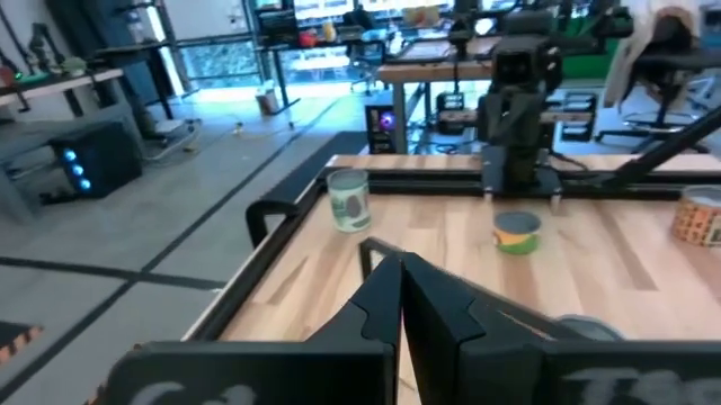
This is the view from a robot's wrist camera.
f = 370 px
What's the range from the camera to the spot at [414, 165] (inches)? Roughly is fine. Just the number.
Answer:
31
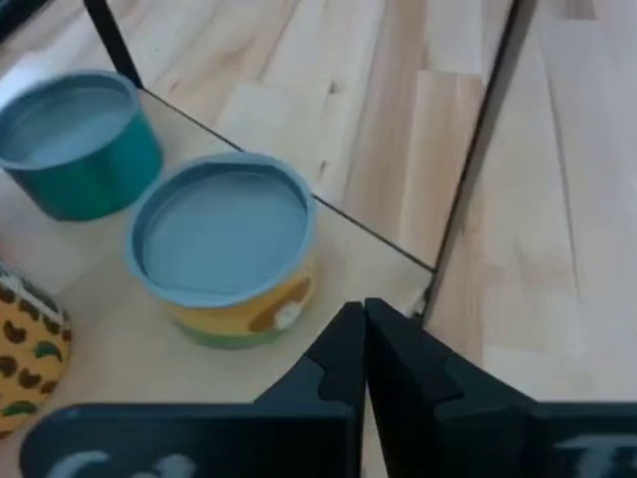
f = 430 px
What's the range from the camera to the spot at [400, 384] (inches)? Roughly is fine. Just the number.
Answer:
3
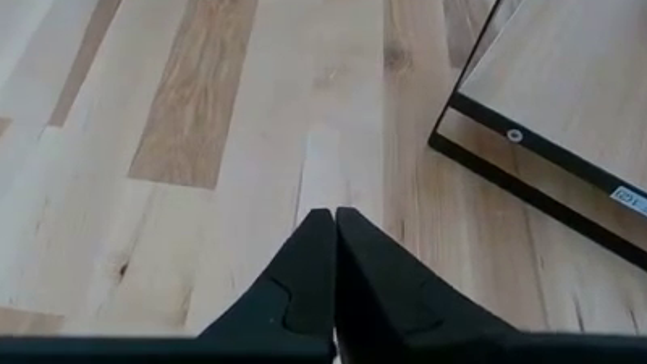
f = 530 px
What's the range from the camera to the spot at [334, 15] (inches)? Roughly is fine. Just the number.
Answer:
15
